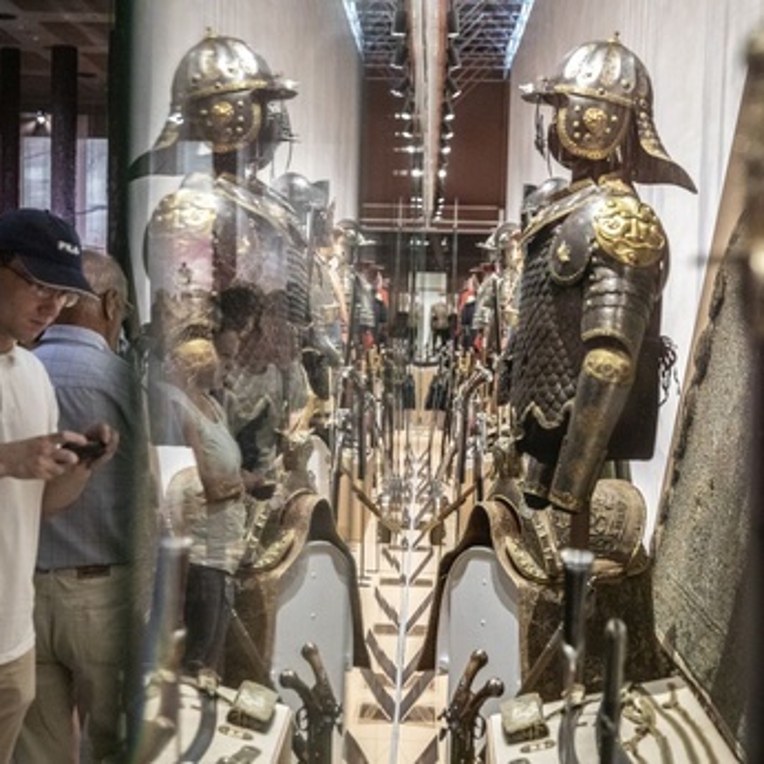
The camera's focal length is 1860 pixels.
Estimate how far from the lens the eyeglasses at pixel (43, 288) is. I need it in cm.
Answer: 341.6
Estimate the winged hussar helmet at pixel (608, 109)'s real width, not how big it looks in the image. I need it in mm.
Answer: 259
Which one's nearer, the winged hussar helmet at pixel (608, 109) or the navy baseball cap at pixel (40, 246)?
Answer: navy baseball cap
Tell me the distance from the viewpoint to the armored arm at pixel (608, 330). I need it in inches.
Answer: 153.5
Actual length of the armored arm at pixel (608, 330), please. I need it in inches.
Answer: 29.7
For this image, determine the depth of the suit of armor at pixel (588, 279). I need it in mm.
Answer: 3987
